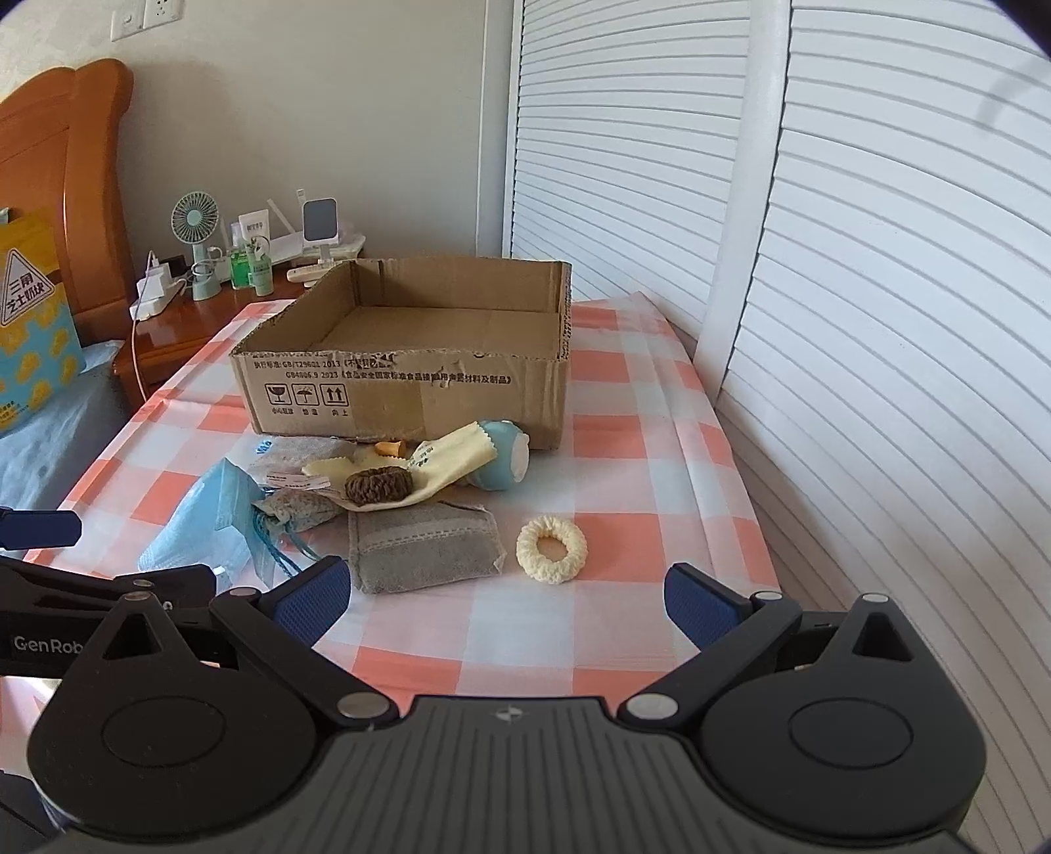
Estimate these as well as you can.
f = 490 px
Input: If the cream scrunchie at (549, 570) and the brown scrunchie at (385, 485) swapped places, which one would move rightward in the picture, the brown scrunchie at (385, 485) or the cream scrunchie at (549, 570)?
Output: the brown scrunchie
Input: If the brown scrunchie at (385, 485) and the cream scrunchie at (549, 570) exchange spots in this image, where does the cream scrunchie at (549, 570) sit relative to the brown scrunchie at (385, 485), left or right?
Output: left
